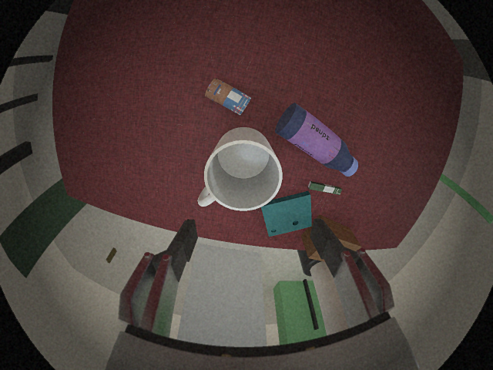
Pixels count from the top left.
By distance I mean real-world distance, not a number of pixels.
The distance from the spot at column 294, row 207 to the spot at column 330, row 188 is 0.07 metres.
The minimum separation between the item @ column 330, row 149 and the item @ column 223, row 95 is 0.05 metres.
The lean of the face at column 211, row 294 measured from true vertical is 0 deg.
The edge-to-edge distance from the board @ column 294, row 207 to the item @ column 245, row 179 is 0.05 metres.
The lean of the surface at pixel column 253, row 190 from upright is 0 deg.
